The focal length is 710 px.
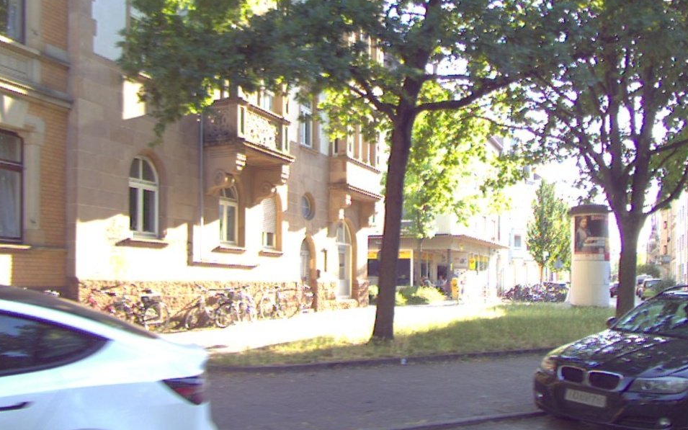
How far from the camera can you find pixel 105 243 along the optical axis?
585 inches

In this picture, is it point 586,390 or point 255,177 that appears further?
point 255,177

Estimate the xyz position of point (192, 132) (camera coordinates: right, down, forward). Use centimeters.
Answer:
(-393, -206, 1829)

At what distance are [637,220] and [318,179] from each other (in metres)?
11.7

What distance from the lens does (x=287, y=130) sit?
2432 cm

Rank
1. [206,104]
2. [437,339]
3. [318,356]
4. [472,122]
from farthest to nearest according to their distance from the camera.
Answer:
1. [472,122]
2. [437,339]
3. [318,356]
4. [206,104]

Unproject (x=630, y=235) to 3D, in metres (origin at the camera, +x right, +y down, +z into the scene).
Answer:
(7.03, 0.52, 18.15)

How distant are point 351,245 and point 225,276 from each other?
36.8 ft

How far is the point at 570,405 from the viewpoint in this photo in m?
7.06

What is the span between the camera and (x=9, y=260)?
12726mm

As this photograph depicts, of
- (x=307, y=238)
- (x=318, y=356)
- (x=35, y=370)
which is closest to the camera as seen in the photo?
(x=35, y=370)

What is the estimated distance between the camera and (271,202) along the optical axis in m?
23.4

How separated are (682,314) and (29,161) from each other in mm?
11279

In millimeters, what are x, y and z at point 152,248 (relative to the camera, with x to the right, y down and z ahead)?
(-4531, 764, 16385)

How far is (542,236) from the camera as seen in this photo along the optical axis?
2069 inches

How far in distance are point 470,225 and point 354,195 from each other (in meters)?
25.7

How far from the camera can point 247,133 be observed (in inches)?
752

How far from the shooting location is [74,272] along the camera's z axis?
13.9 m

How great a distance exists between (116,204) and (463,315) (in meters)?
9.44

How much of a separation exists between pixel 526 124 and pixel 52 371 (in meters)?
21.5

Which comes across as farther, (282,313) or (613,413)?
(282,313)

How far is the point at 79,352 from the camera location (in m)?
3.63

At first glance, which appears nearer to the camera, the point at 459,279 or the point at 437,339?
the point at 437,339
